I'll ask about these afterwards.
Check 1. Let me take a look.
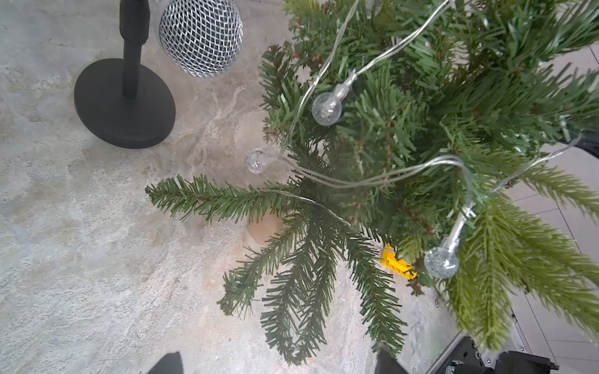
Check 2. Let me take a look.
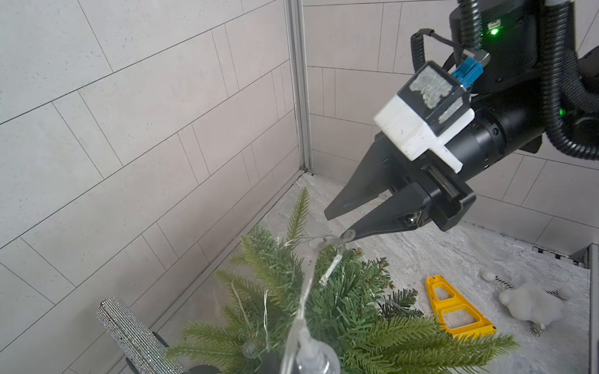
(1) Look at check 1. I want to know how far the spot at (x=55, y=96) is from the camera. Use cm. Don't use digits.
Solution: thirty centimetres
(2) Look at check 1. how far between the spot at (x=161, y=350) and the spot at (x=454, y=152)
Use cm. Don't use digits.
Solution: thirty-two centimetres
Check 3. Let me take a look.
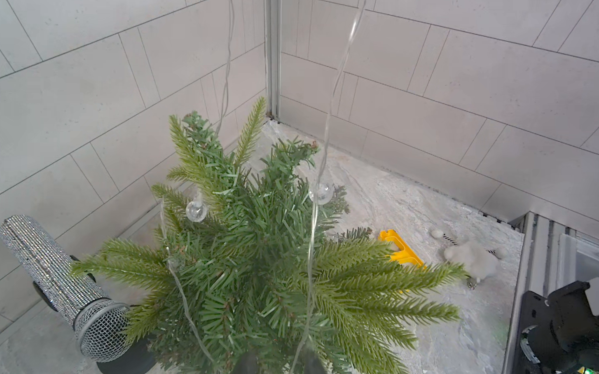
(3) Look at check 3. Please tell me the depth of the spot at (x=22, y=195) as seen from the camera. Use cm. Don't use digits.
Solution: forty-one centimetres
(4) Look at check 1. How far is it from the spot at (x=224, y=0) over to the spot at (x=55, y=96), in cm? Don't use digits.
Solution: twenty-eight centimetres
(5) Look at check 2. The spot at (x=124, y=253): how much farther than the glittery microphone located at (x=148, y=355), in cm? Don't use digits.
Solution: twenty centimetres
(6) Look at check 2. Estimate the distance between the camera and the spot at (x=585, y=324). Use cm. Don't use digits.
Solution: fifty-three centimetres
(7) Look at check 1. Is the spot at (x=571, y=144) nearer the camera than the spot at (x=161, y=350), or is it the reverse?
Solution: the spot at (x=571, y=144)
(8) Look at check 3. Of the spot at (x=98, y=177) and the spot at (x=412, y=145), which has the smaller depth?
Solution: the spot at (x=98, y=177)
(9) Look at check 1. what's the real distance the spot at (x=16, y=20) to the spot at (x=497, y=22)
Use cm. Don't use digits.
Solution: forty-seven centimetres
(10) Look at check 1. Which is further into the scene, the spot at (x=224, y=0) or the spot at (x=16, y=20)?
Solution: the spot at (x=16, y=20)
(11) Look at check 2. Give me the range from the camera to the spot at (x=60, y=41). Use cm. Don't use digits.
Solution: thirty-six centimetres
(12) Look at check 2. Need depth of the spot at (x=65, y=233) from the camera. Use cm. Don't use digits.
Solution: forty-two centimetres
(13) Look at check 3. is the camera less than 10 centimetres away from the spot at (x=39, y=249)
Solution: no
